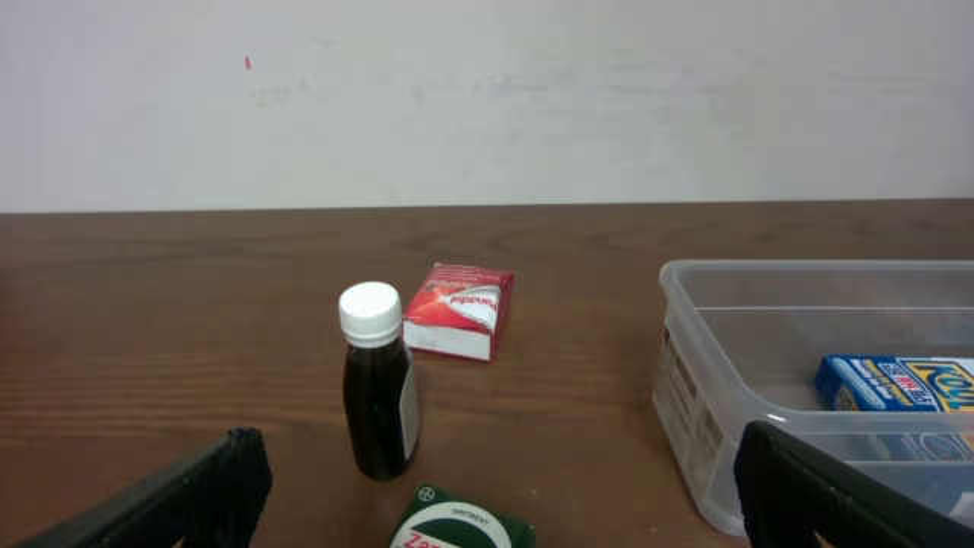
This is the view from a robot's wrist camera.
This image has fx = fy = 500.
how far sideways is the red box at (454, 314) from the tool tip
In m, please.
0.028 to the left
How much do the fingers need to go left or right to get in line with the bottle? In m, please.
0.055 to the left
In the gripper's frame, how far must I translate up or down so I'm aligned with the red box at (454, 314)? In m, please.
0.115 down
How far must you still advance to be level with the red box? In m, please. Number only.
0.245
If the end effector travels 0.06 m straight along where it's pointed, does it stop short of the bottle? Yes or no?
Yes
